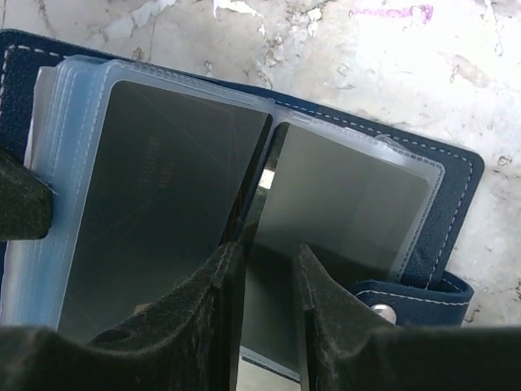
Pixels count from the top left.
the wallet at <426, 296> lateral offset from jaws (cm; use signs: + is right): 5
left or right from the fingertips to the dark grey card at <182, 142>: left
lens-to-wallet at <426, 296> distance (cm): 13
